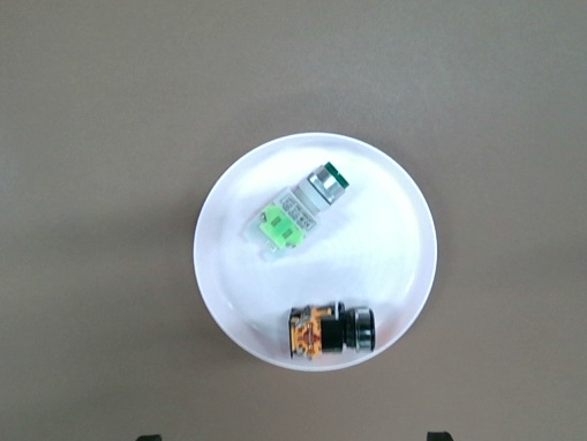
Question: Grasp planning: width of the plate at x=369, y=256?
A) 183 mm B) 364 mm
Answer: A

